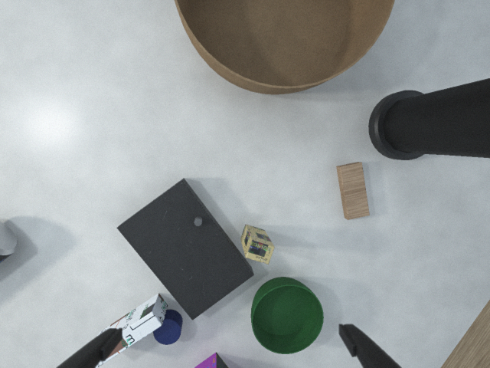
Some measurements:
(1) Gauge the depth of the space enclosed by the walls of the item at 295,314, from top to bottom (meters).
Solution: 0.034
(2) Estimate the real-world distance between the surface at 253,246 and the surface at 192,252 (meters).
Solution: 0.088
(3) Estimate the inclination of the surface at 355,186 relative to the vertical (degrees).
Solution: 90
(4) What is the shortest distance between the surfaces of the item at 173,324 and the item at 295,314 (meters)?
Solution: 0.090
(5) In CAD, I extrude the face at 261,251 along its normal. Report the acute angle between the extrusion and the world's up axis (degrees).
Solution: 0
